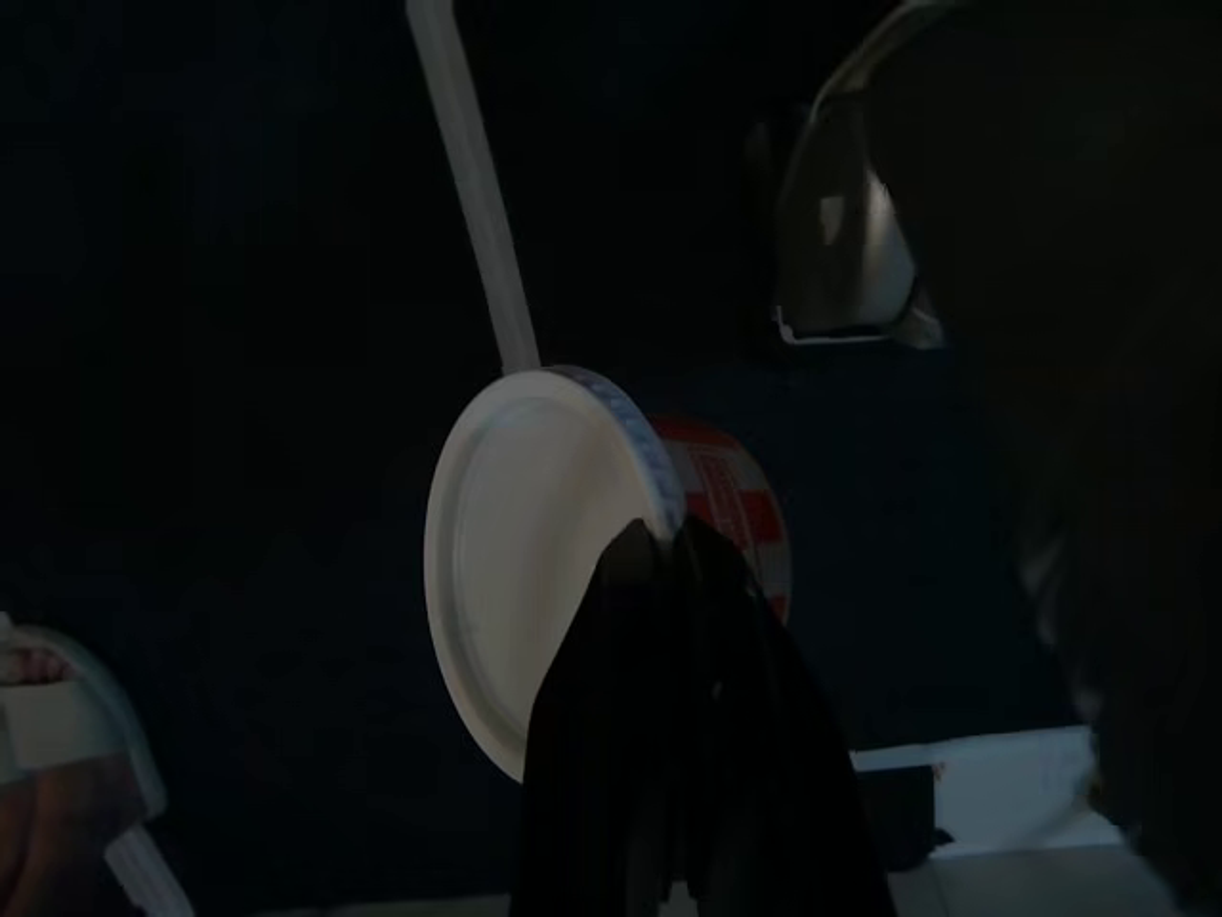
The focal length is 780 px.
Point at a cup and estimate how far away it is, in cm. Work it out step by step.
Pixel: (533, 556)
Opposite edges: (429, 627), (737, 441)
Size in pixels = sqrt((737 - 429)**2 + (627 - 441)**2) = 360 px
True size ~ 7.8 cm
Depth = focal length * true size / size in pixels = 780 * 7.8 / 360 = 16.9 cm
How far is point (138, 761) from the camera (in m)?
0.652
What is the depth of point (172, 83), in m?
0.462
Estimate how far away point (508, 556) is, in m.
0.160
